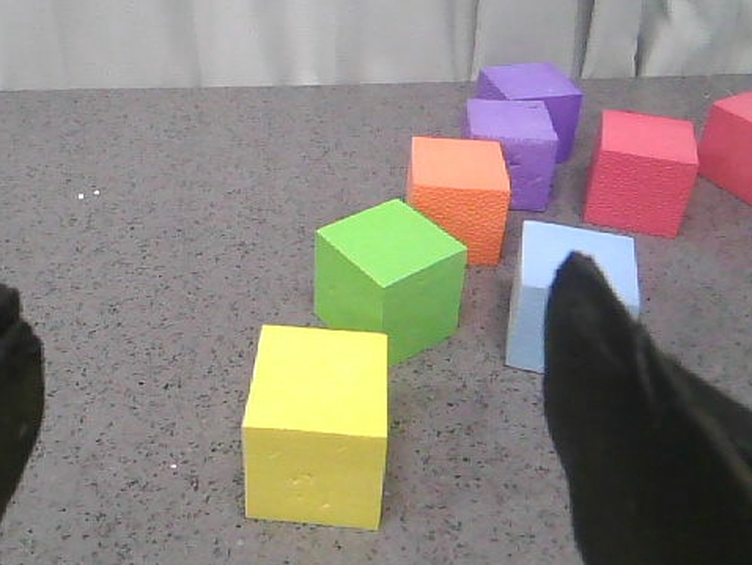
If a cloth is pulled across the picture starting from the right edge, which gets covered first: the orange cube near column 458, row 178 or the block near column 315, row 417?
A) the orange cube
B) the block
A
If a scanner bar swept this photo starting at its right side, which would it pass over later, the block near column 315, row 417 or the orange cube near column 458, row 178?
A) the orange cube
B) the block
B
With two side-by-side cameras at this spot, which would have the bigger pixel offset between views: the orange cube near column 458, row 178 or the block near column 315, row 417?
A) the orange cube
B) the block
B
